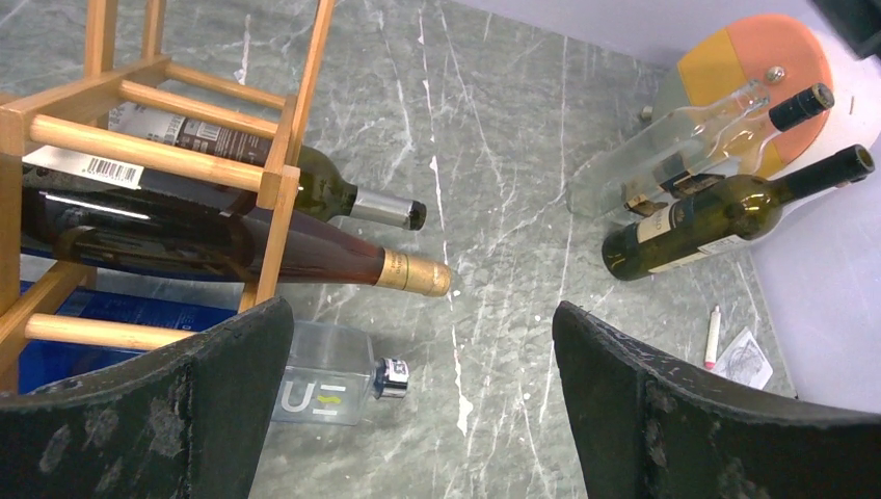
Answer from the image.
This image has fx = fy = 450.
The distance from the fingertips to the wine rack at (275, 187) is 11.5 centimetres.
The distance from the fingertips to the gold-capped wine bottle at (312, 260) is 17.7 centimetres.
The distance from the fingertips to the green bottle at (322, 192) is 25.7 centimetres.
